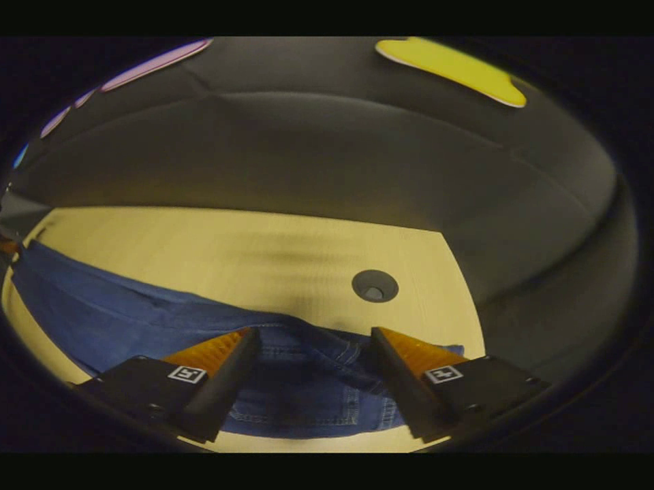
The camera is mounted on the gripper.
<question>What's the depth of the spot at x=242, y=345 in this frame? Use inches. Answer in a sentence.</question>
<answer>It's 4 in away.</answer>
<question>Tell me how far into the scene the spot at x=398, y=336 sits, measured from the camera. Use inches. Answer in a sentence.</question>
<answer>I'd say 5 in.</answer>
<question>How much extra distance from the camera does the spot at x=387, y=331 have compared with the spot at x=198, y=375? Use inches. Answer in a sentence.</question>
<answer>The spot at x=387, y=331 is 3 in farther back.</answer>
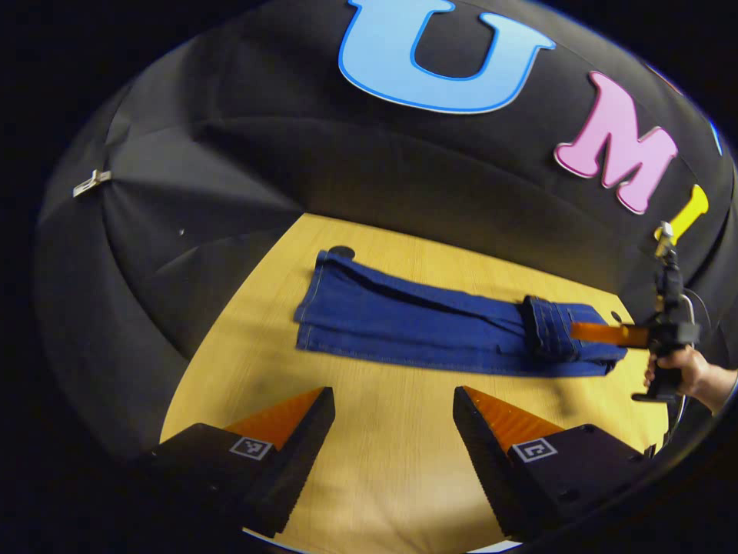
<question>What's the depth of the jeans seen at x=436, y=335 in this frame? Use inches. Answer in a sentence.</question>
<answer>It's 15 in away.</answer>
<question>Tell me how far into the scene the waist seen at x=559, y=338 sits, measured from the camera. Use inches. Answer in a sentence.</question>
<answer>I'd say 14 in.</answer>
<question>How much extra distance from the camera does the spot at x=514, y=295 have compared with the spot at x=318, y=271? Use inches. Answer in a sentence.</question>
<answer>The spot at x=514, y=295 is 3 in farther back.</answer>
